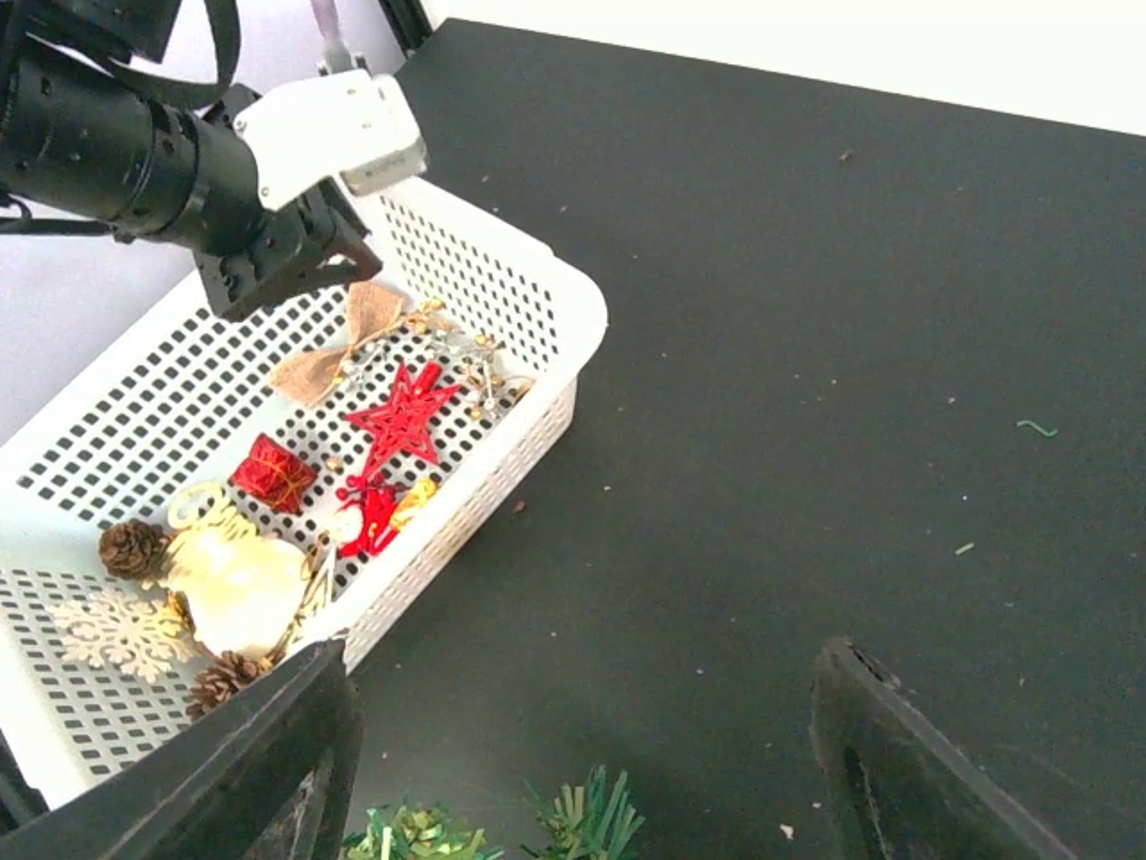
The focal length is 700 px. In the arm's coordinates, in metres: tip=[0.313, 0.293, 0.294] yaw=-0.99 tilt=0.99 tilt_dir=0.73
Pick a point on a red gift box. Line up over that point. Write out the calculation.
Red gift box: pixel (273, 473)
Going straight down, the gripper lands at: (715, 789)
Gap right in the image ≈ -0.252 m
Gap up in the image ≈ 0.175 m
Image right, in the arm's axes = (cos(yaw), sin(yaw)) = (cos(-0.99), sin(-0.99)) = (0.549, -0.836)
Image up, in the arm's axes = (-sin(yaw), cos(yaw)) = (0.836, 0.549)
Move = gap right × image right + gap up × image up = -0.252 × (0.549, -0.836) + 0.175 × (0.836, 0.549) = (0.008, 0.307) m
Target = tip + move = (0.313, 0.293) + (0.008, 0.307) = (0.321, 0.600) m
Distance to move = √(0.008² + 0.307²) = 0.307 m
Lined up before the move (within 0.02 m)? 0.307 ≥ 0.02, so no
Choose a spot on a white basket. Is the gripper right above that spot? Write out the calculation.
White basket: pixel (172, 404)
Going straight down, the gripper lands at: (715, 789)
Gap right in the image ≈ -0.324 m
Gap up in the image ≈ 0.224 m
Image right, in the arm's axes = (cos(yaw), sin(yaw)) = (cos(-0.99), sin(-0.99)) = (0.549, -0.836)
Image up, in the arm's axes = (-sin(yaw), cos(yaw)) = (0.836, 0.549)
Move = gap right × image right + gap up × image up = -0.324 × (0.549, -0.836) + 0.224 × (0.836, 0.549) = (0.009, 0.394) m
Target = tip + move = (0.313, 0.293) + (0.009, 0.394) = (0.322, 0.687) m
Distance to move = √(0.009² + 0.394²) = 0.394 m
Lined up (within 0.02 m)? 0.394 ≥ 0.02, so no
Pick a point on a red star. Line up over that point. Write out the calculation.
Red star: pixel (396, 421)
Going straight down, the gripper lands at: (715, 789)
Gap right in the image ≈ -0.187 m
Gap up in the image ≈ 0.220 m
Image right, in the arm's axes = (cos(yaw), sin(yaw)) = (cos(-0.99), sin(-0.99)) = (0.549, -0.836)
Image up, in the arm's axes = (-sin(yaw), cos(yaw)) = (0.836, 0.549)
Move = gap right × image right + gap up × image up = -0.187 × (0.549, -0.836) + 0.220 × (0.836, 0.549) = (0.081, 0.277) m
Target = tip + move = (0.313, 0.293) + (0.081, 0.277) = (0.394, 0.570) m
Distance to move = √(0.081² + 0.277²) = 0.289 m
Lined up before the move (within 0.02 m)? 0.289 ≥ 0.02, so no
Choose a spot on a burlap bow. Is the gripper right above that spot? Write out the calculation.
Burlap bow: pixel (305, 377)
Going straight down, the gripper lands at: (715, 789)
Gap right in the image ≈ -0.256 m
Gap up in the image ≈ 0.258 m
Image right, in the arm's axes = (cos(yaw), sin(yaw)) = (cos(-0.99), sin(-0.99)) = (0.549, -0.836)
Image up, in the arm's axes = (-sin(yaw), cos(yaw)) = (0.836, 0.549)
Move = gap right × image right + gap up × image up = -0.256 × (0.549, -0.836) + 0.258 × (0.836, 0.549) = (0.075, 0.356) m
Target = tip + move = (0.313, 0.293) + (0.075, 0.356) = (0.388, 0.649) m
Distance to move = √(0.075² + 0.356²) = 0.364 m
Lined up (within 0.02 m)? 0.364 ≥ 0.02, so no
